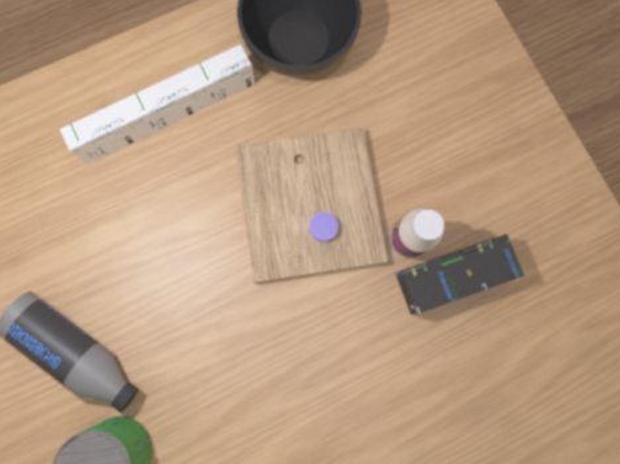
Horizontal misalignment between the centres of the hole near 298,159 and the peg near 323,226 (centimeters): 8.6
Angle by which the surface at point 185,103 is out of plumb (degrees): 1
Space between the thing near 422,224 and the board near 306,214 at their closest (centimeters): 0.9
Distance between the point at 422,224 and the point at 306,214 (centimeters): 15.4
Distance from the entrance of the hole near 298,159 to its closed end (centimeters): 1.1
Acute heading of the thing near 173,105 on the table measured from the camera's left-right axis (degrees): 27
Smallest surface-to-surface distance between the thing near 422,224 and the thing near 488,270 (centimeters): 0.9
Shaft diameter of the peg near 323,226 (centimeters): 3.2
